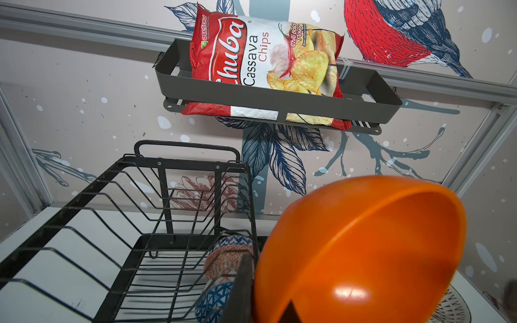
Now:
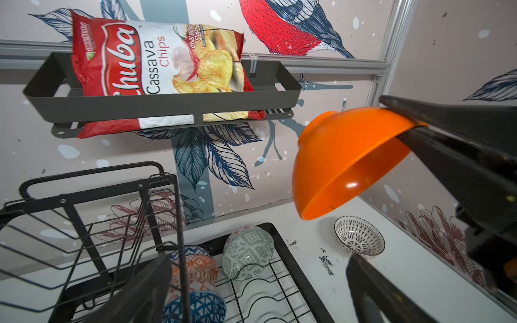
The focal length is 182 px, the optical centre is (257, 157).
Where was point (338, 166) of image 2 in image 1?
out of view
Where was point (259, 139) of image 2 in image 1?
[327, 149]
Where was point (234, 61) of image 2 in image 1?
[330, 64]
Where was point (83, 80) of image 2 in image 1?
[194, 64]
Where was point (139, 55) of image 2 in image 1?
[242, 48]
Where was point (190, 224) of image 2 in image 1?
[240, 213]
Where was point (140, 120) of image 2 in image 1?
[231, 108]
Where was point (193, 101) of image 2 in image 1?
[283, 98]
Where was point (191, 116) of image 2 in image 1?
[276, 113]
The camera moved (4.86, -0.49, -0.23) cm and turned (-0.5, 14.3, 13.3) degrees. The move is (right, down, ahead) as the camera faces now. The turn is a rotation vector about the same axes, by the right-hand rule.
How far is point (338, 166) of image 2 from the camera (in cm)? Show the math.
In image 1: out of view, so can't triangulate
Depth: about 10.9 cm
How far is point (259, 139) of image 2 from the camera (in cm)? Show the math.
In image 1: (327, 149)
Lens distortion: small
Corrected for the turn = (327, 149) rotated by (0.5, -14.3, -13.3) degrees = (275, 138)
Parallax in x = 275 - 259 = 16 px
Pixels from centre = 275 - 257 = 18 px
Depth = (focal length * move right - pixels from centre * move ahead) / parallax = (182 * 4.86 - 18 * (-0.23)) / 16 = (884.52 - (-4.14)) / 16 = 888.66 / 16 = 55.5 cm
